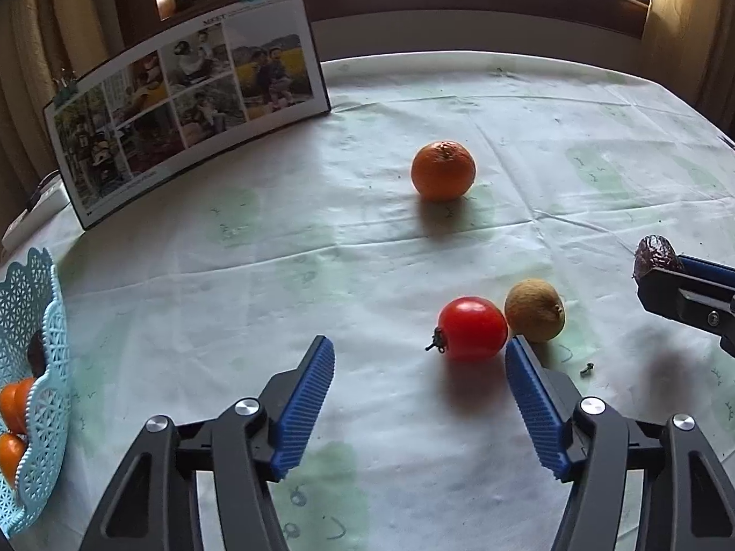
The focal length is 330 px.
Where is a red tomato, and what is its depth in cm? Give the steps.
Location: (473, 327)
Endpoints: (460, 360), (483, 298)
Span in the image = sqrt((483 - 460)^2 + (360 - 298)^2) = 66 px
Real span: about 2.6 cm
Depth = focal length * real span / span in the image = 330 * 2.6 / 66 = 13.0 cm
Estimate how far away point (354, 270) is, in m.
0.168
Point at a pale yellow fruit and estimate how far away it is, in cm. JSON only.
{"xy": [532, 305], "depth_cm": 12.8}
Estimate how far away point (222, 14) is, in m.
0.198
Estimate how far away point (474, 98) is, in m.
0.309
